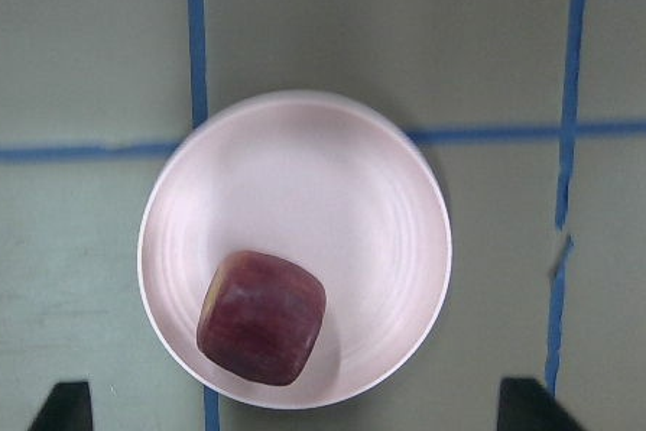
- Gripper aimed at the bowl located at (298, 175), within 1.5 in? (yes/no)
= Yes
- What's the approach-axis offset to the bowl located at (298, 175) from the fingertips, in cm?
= 28.7
